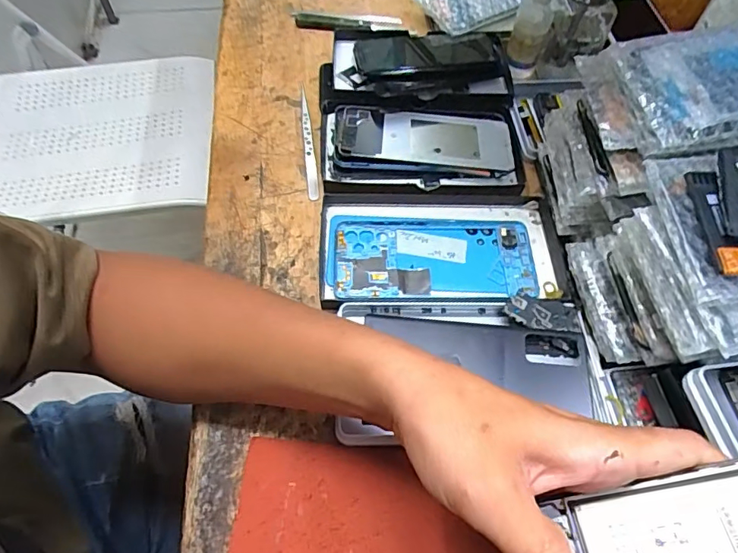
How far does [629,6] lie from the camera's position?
540mm

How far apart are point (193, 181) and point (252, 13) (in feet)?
1.028

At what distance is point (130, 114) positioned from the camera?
856 mm

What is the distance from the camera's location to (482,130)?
47.1cm

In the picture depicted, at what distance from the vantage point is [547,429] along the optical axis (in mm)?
214

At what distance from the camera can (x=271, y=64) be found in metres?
0.521

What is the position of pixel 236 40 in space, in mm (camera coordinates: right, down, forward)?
(-140, -249, 536)

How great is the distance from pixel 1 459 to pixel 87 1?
148.2cm

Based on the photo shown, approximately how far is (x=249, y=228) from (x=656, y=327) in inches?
11.97

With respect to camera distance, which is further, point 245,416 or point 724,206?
point 245,416

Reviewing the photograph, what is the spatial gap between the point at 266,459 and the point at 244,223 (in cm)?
19.2

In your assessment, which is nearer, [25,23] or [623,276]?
[623,276]

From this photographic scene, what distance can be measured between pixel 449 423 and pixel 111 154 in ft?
2.609

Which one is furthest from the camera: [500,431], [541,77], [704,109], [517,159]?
[541,77]

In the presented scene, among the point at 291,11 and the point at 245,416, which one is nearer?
the point at 245,416

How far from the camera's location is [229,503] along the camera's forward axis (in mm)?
312

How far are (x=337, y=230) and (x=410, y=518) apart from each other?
21.8 centimetres

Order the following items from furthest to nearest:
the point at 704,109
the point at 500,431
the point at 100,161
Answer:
the point at 100,161, the point at 704,109, the point at 500,431

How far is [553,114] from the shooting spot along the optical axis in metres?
0.406

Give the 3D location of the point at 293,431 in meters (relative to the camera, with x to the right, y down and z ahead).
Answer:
(-0.050, 0.103, 0.337)

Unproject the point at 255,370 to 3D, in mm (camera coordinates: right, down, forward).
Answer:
(-64, 53, 284)

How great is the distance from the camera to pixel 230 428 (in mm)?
336

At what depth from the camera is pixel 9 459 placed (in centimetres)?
40.5
